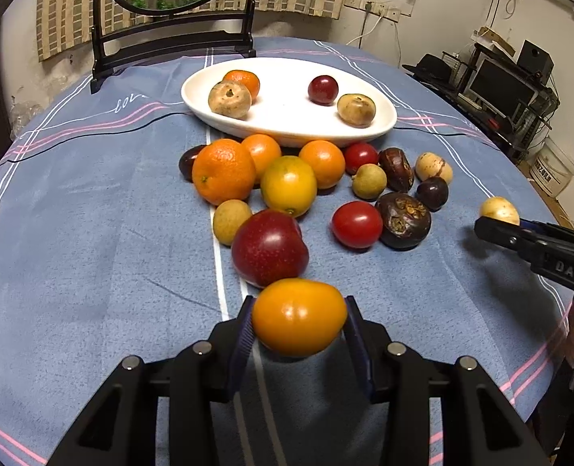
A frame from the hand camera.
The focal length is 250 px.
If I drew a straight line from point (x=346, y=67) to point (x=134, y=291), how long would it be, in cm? 53.3cm
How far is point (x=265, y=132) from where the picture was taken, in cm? 18.0cm
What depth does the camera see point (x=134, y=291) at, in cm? 12.2cm
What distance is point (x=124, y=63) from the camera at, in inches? 13.9in
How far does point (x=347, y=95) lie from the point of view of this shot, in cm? 24.5cm
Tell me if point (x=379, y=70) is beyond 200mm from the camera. yes
